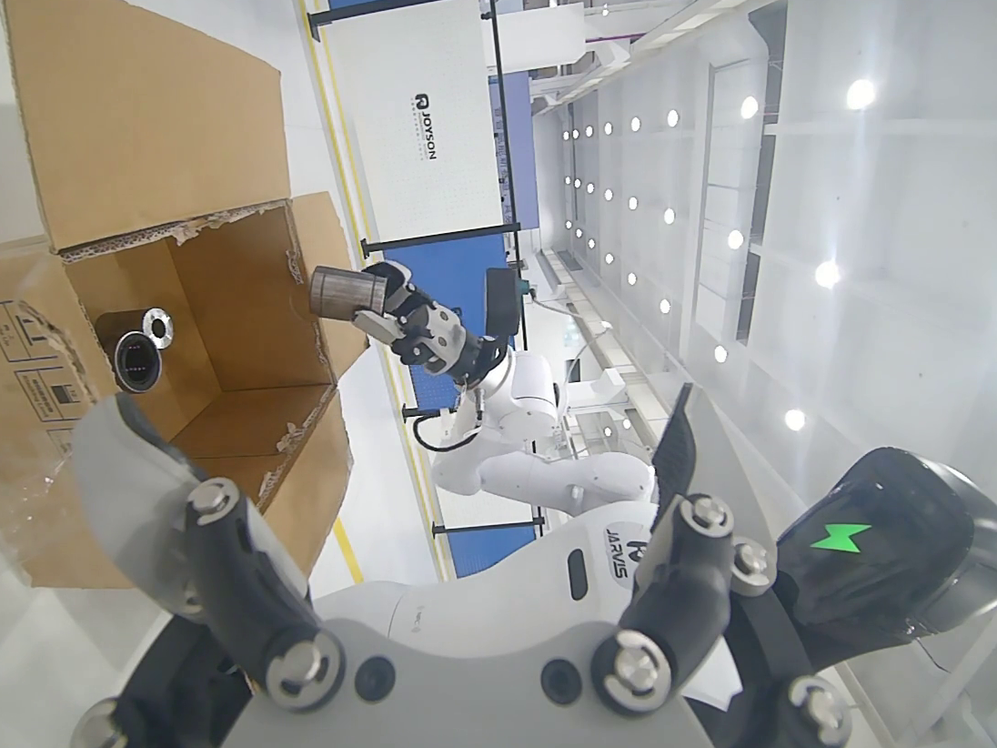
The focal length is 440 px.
Operator: Determine whether the sleeve located at [342, 292] is wider than 0.07 m. Yes or no?
Robot: No
Operator: How far off is the sleeve located at [342, 292] from whoever took this picture?
Robot: Approx. 0.429 m
Operator: How long is it, the sleeve located at [342, 292]?
Robot: Approx. 0.076 m
